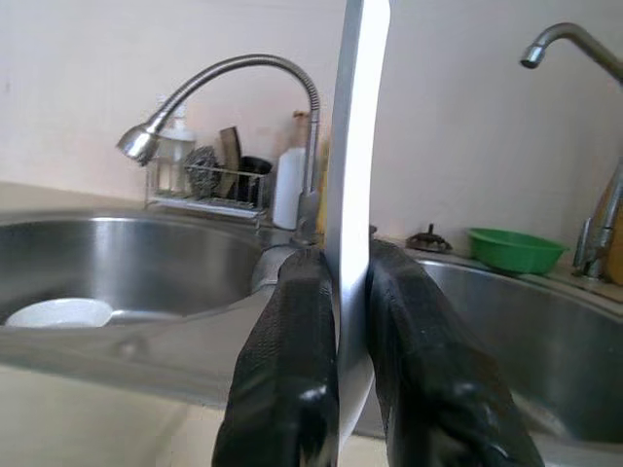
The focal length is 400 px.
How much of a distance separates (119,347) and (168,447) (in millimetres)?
111

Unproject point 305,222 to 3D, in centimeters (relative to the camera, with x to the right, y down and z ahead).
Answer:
(-1.0, -0.9, 57.1)

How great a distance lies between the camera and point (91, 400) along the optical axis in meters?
0.206

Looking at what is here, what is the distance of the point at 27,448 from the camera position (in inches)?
6.80

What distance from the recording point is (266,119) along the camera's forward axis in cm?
69.3

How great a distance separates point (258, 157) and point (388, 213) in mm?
254

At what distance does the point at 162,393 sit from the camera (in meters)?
0.217

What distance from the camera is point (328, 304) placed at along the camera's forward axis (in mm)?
70

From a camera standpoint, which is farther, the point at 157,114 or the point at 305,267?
the point at 157,114

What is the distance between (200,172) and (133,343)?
42.1cm

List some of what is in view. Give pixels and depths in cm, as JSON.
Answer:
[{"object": "thin white plate", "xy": [356, 146], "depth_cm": 8.4}, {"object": "curved chrome tap", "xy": [235, 64], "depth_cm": 50.3}]

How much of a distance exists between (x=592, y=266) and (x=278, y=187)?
1.636 ft

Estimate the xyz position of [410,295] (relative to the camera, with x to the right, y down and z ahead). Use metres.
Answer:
(0.017, 0.012, 0.070)

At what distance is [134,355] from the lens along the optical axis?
260mm

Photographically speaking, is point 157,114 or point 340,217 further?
point 157,114

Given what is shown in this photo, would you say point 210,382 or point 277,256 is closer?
point 210,382

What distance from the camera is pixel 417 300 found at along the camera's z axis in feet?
0.223

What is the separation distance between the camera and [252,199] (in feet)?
2.173
